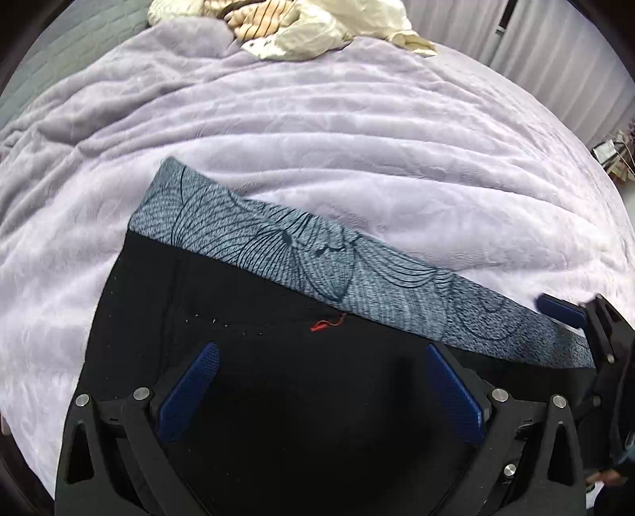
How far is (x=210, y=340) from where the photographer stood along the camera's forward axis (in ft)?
0.391

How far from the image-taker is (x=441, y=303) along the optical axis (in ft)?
0.435

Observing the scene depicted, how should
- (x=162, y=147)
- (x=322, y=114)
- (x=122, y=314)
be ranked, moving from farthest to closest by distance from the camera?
1. (x=322, y=114)
2. (x=162, y=147)
3. (x=122, y=314)

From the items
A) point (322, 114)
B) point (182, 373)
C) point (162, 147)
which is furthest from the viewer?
point (322, 114)

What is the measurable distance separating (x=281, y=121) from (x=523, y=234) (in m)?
0.251

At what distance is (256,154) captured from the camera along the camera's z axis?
0.168 meters

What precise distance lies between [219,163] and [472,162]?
239 millimetres

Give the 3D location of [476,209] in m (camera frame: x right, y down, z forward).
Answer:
(0.132, -0.051, 0.168)

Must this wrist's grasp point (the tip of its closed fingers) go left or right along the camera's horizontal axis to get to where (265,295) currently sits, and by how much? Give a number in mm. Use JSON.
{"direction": "left", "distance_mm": 28}

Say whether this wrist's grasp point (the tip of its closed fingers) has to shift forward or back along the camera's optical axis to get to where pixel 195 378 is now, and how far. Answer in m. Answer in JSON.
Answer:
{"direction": "back", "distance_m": 0.047}

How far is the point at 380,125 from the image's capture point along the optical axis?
0.210 metres

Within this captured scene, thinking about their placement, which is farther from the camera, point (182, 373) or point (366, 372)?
point (366, 372)

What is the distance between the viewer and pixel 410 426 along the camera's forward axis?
0.344ft

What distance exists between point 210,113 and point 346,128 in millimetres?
150

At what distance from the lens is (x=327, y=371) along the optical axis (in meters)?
0.118

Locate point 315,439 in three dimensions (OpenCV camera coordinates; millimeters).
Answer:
(-1, 84, 102)

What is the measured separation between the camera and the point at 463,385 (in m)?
0.072

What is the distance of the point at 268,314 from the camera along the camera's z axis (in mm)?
127

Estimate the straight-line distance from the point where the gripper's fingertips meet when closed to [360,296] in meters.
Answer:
0.032

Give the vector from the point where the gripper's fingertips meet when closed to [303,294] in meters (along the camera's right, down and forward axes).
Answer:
(-0.007, -0.023, 0.001)

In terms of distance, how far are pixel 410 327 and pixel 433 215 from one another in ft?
0.285

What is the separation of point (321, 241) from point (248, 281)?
4.7 cm

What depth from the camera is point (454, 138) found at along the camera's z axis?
8.70 inches

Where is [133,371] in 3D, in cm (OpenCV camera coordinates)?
(-10.6, 5.8, 10.4)

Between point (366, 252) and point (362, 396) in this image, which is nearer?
point (362, 396)

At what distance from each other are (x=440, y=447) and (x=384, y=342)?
73mm

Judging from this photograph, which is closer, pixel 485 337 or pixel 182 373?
pixel 182 373
